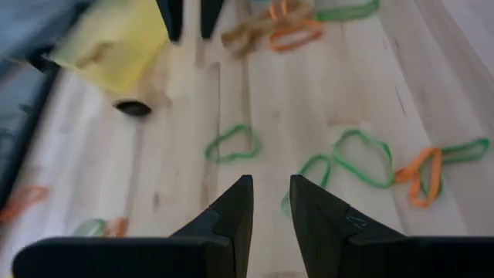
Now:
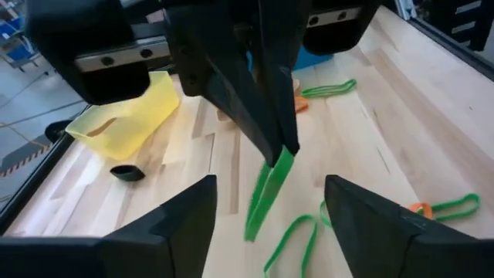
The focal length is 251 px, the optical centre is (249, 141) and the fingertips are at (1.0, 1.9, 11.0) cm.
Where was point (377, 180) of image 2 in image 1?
[392, 121]
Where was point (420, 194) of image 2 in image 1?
[432, 137]
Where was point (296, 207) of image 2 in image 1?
[310, 146]
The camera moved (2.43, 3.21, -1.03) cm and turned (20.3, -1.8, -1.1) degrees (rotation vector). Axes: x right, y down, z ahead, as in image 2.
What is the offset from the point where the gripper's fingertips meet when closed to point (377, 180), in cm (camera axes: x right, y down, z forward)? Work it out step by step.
In image 1: (392, 121)
Lens distortion: small
Corrected for the turn = (392, 121) rotated by (-20.3, 1.8, 1.1) degrees = (408, 215)
Disparity in y = 215 - 180 = 35 px
Pixels from centre = 215 - 141 = 74 px
Depth = (focal length · move down - pixels from centre · move ahead) / disparity = (251 · 3.21 - 74 · (-1.03)) / 35 = (805.71 - (-76.22)) / 35 = 881.93 / 35 = 25.2 cm
Right of the camera = (x - centre x) · depth / focal length = (377 - 249) · 25.2 / 251 = 12.9 cm
Down from the camera = (y - centre y) · depth / focal length = (180 - 141) · 25.2 / 251 = 3.9 cm
From the fingertips = (right, down, depth) - fingertips = (12.9, 3.9, 25.2) - (1.0, 1.9, 11.0) = (11.9, 2.0, 14.2) cm
Between the fingers? no
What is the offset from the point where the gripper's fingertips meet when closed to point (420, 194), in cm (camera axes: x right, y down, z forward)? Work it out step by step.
In image 1: (432, 137)
Lens distortion: small
Corrected for the turn = (432, 137) rotated by (-20.3, 1.8, 1.1) degrees = (456, 234)
Disparity in y = 234 - 194 = 40 px
Pixels from centre = 234 - 141 = 93 px
Depth = (focal length · move down - pixels from centre · move ahead) / disparity = (251 · 3.21 - 93 · (-1.03)) / 40 = (805.71 - (-95.79)) / 40 = 901.5 / 40 = 22.5 cm
Right of the camera ≈ 15.5 cm
Down from the camera ≈ 4.8 cm
From the fingertips = (right, down, depth) - fingertips = (15.5, 4.8, 22.5) - (1.0, 1.9, 11.0) = (14.5, 2.9, 11.5) cm
Between the fingers? no
